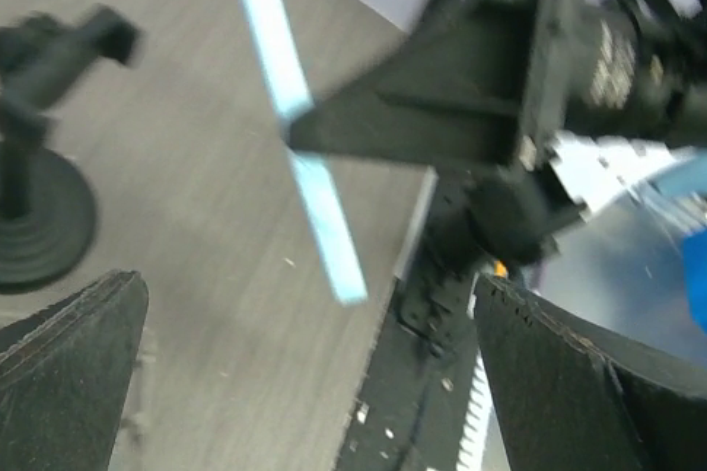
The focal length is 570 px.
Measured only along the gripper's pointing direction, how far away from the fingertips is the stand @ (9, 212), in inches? The stand @ (9, 212): 6.3 inches.
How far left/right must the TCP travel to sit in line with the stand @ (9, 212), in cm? 20.2 centimetres left.
